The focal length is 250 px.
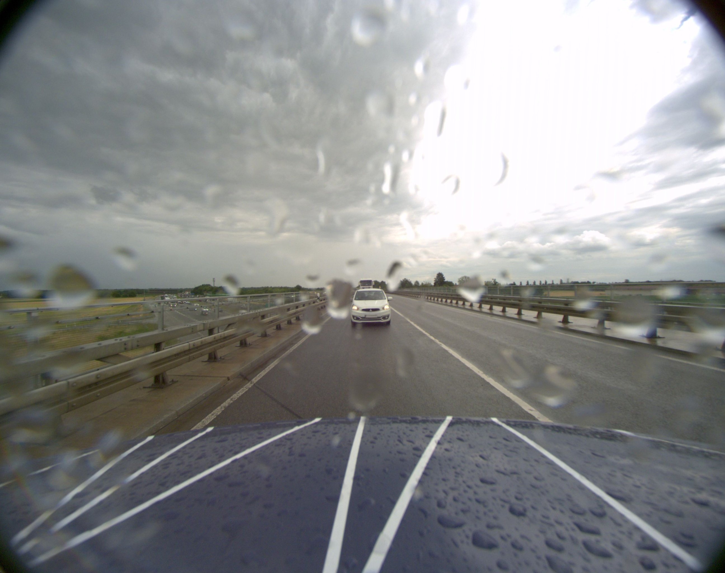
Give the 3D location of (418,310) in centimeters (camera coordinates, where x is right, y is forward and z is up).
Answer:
(358, 1673, -142)

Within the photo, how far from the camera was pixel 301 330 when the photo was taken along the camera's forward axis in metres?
9.92

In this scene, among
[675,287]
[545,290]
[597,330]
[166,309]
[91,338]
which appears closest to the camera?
[166,309]

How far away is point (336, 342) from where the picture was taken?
7.81 m

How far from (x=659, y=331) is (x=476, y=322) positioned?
5430mm

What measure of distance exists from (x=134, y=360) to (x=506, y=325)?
35.4ft

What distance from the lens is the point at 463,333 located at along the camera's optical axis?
8679 mm

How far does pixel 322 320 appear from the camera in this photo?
13493 mm

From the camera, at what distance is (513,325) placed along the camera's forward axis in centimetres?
976

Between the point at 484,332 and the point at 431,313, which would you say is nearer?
the point at 484,332

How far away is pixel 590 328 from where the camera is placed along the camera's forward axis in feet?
27.4

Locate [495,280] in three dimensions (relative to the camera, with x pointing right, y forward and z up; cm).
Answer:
(4025, 7795, 267)

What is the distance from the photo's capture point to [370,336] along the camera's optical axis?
8.56m

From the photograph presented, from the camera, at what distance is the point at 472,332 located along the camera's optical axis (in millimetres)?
8587

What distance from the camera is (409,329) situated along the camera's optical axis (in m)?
9.81

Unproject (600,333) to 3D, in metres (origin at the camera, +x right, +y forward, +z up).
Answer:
(6.93, 7.46, -1.28)

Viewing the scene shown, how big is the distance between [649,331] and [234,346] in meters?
9.52

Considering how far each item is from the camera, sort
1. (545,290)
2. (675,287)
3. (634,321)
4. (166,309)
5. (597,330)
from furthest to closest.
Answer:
(545,290) > (675,287) > (597,330) > (634,321) > (166,309)

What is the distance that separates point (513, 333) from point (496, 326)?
1452 mm

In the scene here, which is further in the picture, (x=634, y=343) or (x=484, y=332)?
(x=484, y=332)

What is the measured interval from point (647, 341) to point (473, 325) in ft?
15.3

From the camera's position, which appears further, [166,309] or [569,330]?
[569,330]

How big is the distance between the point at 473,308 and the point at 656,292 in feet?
26.7
